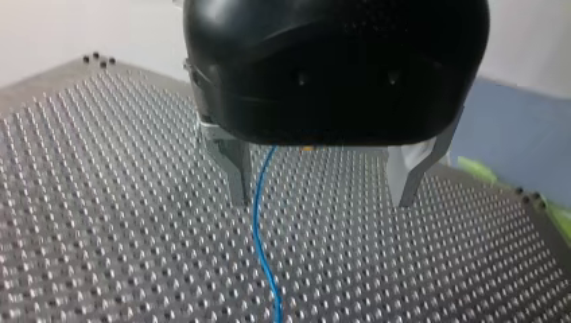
**Question:** In this picture, how far from the camera is the surface at (61, 58)? Reply in plain English.
**Answer:** About 1206 mm.

**Question:** If I'm looking through this camera, how far away is the surface at (74, 150)? Reply in plain English.
**Answer:** Maybe 462 mm.

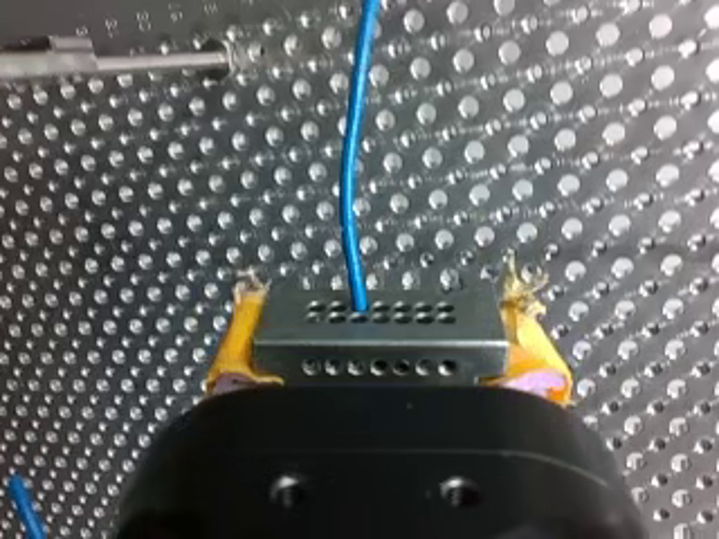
**Question:** In this picture, how far from the camera is the surface at (178, 156)? Reply in plain English.
**Answer:** About 364 mm.

**Question:** If I'm looking through this camera, how far away is the surface at (481, 113)? Reply in plain English.
**Answer:** Maybe 299 mm.

